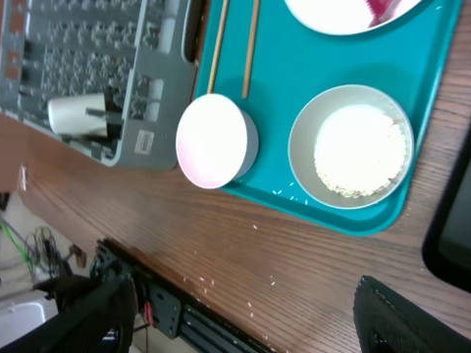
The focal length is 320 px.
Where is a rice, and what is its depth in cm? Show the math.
Pixel: (360, 140)
Opposite edges: (325, 184), (390, 118)
Apparent span = √((390 - 325)² + (184 - 118)²) = 93 px
Real span ≈ 9.6 cm
Distance from the camera = focal length · real span / apparent span = 320 · 9.6 / 93 = 33.0 cm
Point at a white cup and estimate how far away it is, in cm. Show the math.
Pixel: (71, 119)
Opposite edges: (75, 96), (78, 134)
Apparent span = √((78 - 75)² + (134 - 96)²) = 38 px
Real span ≈ 6.2 cm
Distance from the camera = focal length · real span / apparent span = 320 · 6.2 / 38 = 52.2 cm
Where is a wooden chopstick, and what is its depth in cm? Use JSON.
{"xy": [219, 42], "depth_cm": 44.9}
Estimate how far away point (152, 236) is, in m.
0.543
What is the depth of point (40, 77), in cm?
72.5
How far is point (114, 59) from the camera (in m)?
0.582
